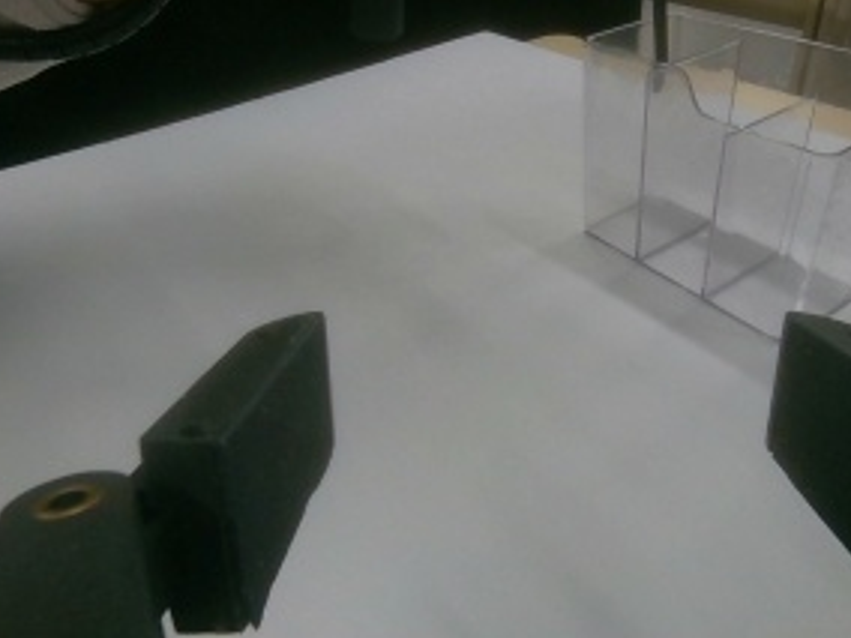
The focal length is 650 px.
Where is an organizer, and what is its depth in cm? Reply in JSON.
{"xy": [756, 142], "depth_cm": 24.0}
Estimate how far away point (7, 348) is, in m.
0.31
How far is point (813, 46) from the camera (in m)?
0.27
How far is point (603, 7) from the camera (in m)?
1.27
